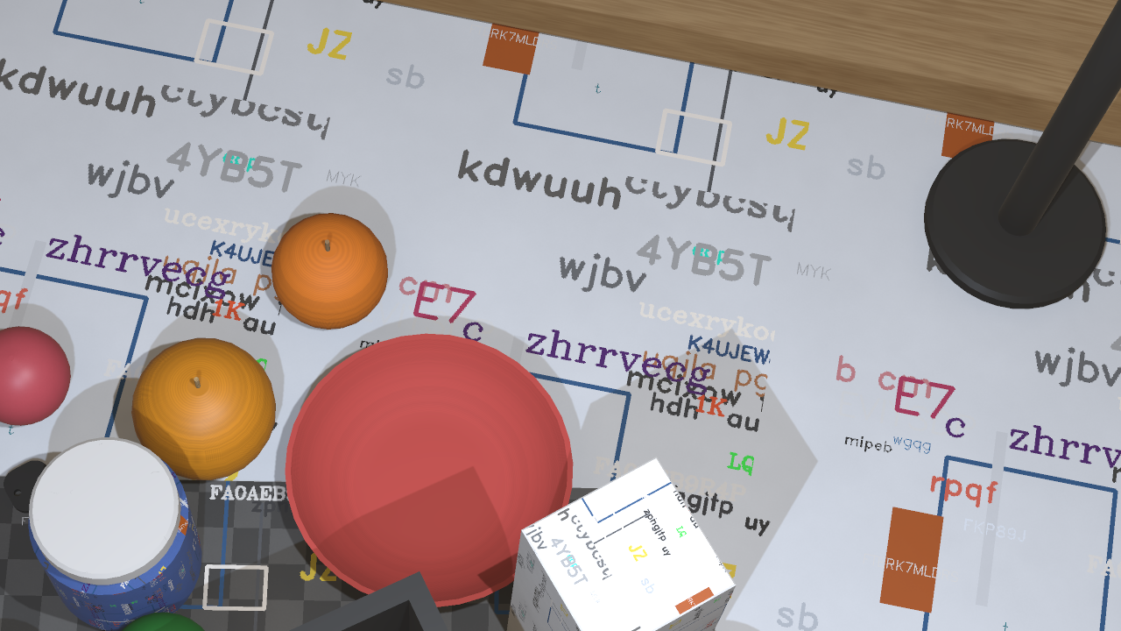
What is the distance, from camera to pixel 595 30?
2.101 meters

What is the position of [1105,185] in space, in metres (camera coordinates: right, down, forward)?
(0.321, -0.077, 1.318)

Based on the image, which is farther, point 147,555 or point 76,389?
point 76,389

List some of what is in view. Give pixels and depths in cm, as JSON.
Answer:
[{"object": "bowl", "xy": [426, 465], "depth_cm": 122.3}, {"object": "ball", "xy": [31, 375], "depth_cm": 118.2}]

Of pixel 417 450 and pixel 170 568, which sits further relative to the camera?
pixel 417 450

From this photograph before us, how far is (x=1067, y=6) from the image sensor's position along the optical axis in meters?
2.141

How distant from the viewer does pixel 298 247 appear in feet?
3.977

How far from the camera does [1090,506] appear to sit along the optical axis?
1.241 m

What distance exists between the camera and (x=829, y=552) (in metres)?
1.223

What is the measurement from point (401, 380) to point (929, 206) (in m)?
0.323

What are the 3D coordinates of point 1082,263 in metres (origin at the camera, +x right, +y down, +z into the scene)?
(0.299, -0.030, 1.282)

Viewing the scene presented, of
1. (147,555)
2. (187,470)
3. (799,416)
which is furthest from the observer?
(799,416)

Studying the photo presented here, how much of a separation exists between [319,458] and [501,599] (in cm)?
12.4

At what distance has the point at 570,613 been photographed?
1.003m

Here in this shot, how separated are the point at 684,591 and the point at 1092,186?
438 millimetres

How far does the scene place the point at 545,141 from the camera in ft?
4.290

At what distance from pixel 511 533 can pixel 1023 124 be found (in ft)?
3.412

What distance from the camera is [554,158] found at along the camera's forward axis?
130.4 centimetres
